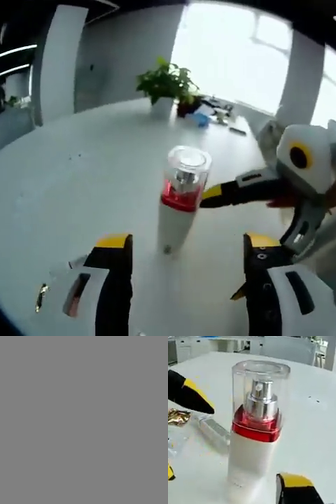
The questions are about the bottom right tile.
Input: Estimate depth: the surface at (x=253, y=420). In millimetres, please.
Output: About 108 mm from the camera.
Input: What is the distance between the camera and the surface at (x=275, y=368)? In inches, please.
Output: Maybe 4.0 in.
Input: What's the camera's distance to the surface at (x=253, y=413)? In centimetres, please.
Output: It's about 10.7 cm away.
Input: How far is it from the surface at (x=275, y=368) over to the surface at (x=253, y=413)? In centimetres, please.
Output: Roughly 3.6 cm in a straight line.
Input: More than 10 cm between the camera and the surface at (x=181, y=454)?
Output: yes
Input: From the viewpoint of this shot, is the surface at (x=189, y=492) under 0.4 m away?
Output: yes
